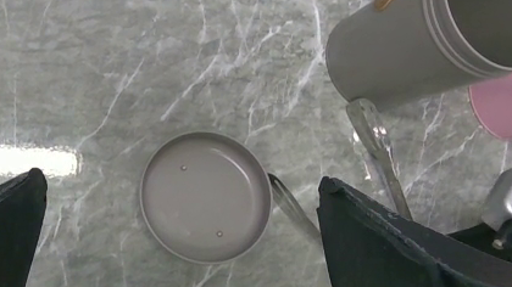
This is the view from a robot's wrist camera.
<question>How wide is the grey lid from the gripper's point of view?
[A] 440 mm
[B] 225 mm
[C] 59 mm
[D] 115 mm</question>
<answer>D</answer>
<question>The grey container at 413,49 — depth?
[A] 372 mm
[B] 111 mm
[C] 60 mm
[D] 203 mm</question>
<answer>A</answer>
